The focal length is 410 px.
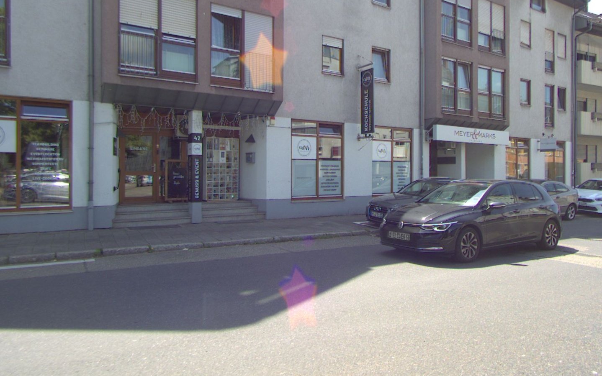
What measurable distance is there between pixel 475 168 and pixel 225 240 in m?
14.8

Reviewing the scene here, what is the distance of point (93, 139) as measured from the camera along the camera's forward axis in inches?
404

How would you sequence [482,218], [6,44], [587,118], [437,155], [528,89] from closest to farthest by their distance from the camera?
1. [482,218]
2. [6,44]
3. [437,155]
4. [528,89]
5. [587,118]

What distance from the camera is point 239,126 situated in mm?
13666

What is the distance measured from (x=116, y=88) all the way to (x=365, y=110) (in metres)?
8.05

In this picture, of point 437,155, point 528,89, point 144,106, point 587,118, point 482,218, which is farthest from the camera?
point 587,118

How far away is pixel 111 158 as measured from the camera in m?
11.0

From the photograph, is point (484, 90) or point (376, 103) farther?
point (484, 90)

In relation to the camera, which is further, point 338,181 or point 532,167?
point 532,167

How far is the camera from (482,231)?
24.9ft

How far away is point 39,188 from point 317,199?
8.05 metres

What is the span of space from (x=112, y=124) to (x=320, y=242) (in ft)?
21.2

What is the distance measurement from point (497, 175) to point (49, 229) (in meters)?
18.3

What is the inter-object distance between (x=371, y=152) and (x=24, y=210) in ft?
36.0

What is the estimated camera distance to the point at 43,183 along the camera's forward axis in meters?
10.1

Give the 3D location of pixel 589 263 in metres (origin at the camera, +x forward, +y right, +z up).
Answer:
(7.03, 4.85, -1.21)

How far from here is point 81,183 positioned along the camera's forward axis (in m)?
10.2

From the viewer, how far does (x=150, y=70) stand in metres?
10.4

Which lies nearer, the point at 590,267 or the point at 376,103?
the point at 590,267

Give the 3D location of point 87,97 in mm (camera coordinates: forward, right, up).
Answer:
(10063, -5277, 2164)

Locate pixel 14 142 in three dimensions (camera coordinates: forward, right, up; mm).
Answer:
(9505, -6663, 1013)

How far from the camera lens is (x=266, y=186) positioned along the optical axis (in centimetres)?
1299

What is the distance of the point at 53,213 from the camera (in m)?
9.91
